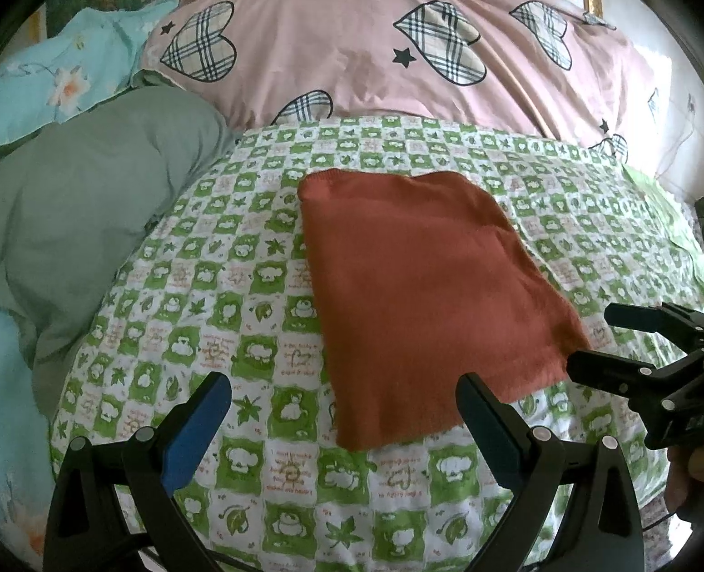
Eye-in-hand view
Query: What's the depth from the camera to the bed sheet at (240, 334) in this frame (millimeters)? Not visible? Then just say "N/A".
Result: 249 millimeters
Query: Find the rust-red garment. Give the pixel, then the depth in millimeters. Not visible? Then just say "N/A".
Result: (422, 298), 227 millimeters
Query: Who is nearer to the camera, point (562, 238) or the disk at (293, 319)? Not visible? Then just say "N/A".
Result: N/A
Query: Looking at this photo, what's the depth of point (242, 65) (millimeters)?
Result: 404 millimeters
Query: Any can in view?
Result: No
